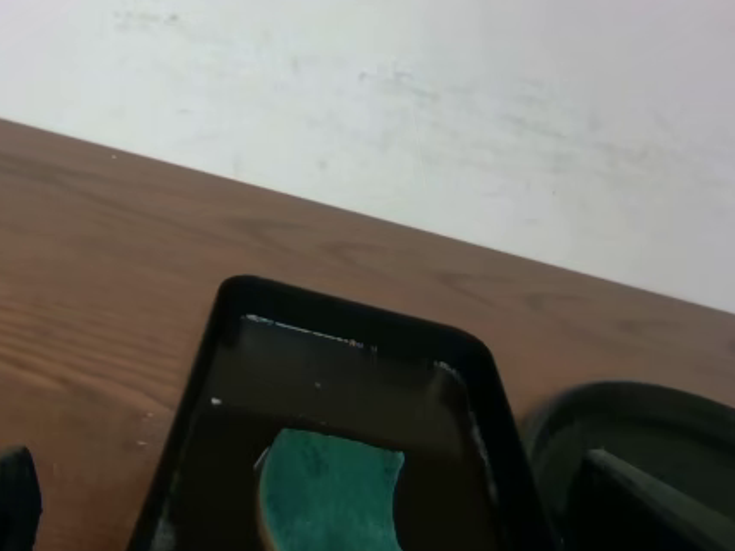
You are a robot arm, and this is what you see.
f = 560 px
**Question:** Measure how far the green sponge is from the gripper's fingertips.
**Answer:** 7.1 inches

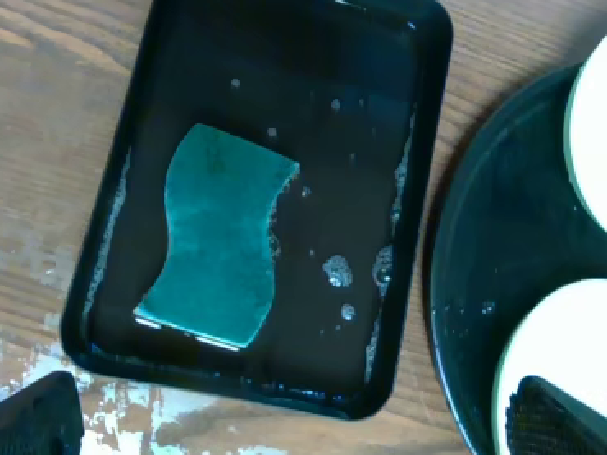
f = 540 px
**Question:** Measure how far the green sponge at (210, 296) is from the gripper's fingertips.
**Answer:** 9.0 inches

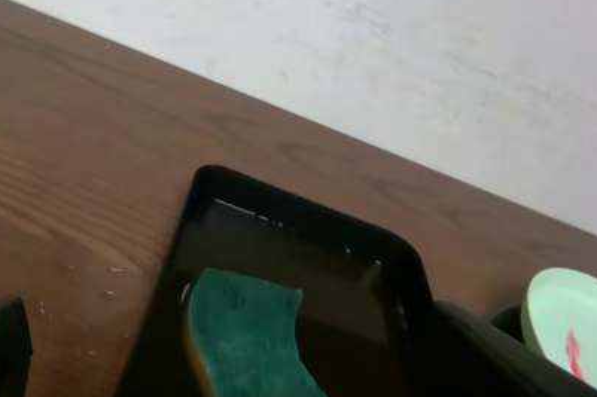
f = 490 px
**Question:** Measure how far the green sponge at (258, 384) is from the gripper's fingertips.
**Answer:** 6.8 inches

